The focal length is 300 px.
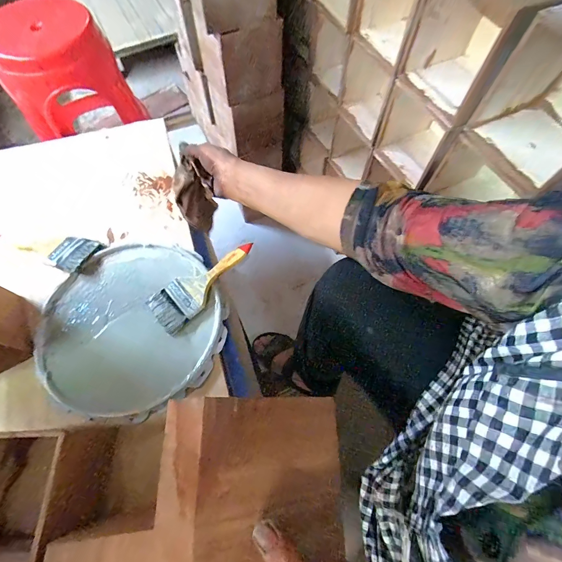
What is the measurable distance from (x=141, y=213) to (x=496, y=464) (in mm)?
634

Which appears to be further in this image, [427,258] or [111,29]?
[111,29]

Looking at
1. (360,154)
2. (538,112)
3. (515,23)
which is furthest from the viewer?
(360,154)

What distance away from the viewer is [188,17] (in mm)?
587

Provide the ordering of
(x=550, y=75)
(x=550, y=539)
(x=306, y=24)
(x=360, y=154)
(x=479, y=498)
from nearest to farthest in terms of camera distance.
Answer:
(x=550, y=539)
(x=479, y=498)
(x=550, y=75)
(x=306, y=24)
(x=360, y=154)

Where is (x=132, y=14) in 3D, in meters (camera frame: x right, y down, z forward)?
(-0.698, -1.245, 1.438)

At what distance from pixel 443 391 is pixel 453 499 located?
167 millimetres

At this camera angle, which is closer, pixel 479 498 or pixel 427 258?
pixel 479 498

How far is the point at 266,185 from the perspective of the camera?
40.7cm

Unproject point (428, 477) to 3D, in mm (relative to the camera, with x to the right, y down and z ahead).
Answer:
(131, 175, 271)

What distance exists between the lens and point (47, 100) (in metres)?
0.847

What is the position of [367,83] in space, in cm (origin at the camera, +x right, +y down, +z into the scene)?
(15.3, -35.1, 54.8)

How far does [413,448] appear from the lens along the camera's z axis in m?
0.377

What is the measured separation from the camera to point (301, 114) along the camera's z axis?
2.305ft

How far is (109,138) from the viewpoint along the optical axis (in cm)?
68.7

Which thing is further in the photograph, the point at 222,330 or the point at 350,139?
the point at 350,139

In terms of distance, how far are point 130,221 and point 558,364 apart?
637 mm

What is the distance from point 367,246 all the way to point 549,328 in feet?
0.549

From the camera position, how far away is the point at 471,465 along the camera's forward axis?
22.7 cm

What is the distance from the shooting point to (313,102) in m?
0.664

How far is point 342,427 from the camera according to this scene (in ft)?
1.591

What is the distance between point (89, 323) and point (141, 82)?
150.5 centimetres

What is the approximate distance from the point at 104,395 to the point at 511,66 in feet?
2.167
